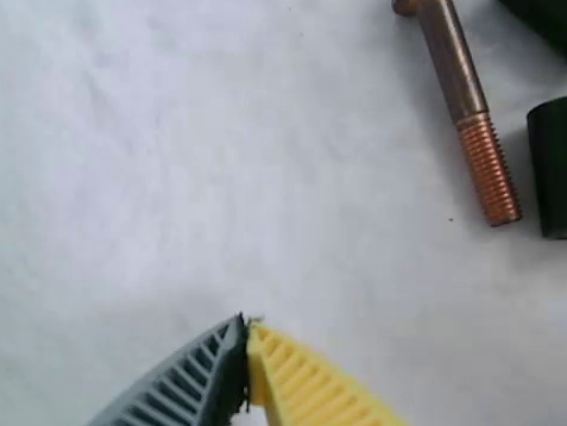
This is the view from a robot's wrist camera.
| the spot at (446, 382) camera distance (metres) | 0.13 |
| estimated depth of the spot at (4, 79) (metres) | 0.17 |
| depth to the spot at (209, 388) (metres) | 0.10 |
